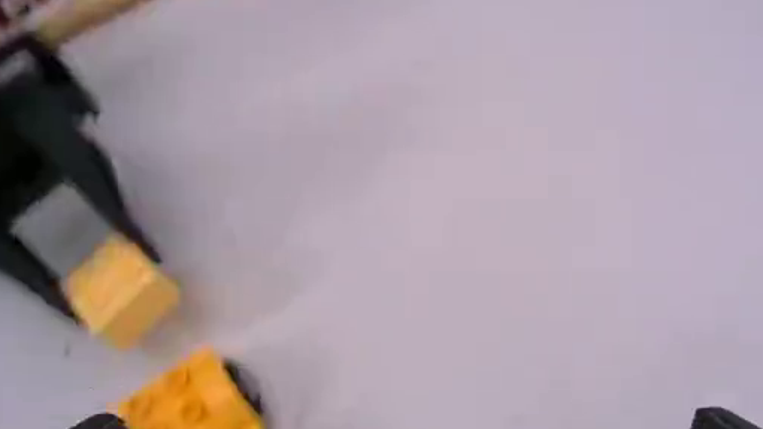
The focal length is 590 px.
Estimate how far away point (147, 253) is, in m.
0.238
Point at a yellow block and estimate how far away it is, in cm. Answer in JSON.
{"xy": [117, 290], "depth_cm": 22.4}
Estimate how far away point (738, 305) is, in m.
0.250
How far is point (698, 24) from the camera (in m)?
0.351
